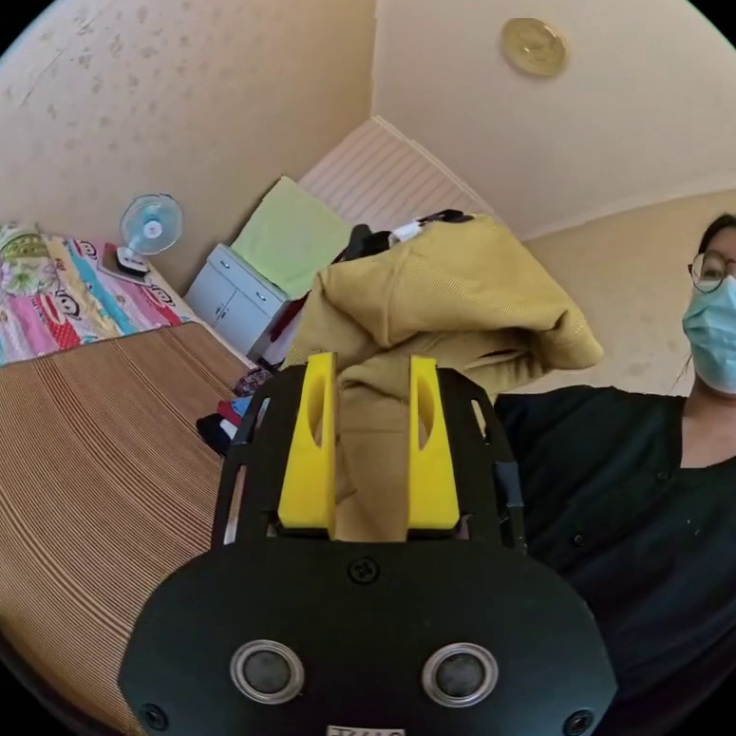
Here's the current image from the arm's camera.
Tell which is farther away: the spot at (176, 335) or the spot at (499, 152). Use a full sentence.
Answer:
Depth comparison of the spot at (176, 335) and the spot at (499, 152): the farther is the spot at (499, 152).
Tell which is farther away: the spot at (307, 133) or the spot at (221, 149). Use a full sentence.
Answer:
Depth comparison of the spot at (307, 133) and the spot at (221, 149): the farther is the spot at (307, 133).
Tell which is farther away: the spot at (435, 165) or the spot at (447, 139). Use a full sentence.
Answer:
Depth comparison of the spot at (435, 165) and the spot at (447, 139): the farther is the spot at (435, 165).
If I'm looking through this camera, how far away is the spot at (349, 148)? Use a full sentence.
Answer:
The camera is separated from the spot at (349, 148) by 2.16 meters.
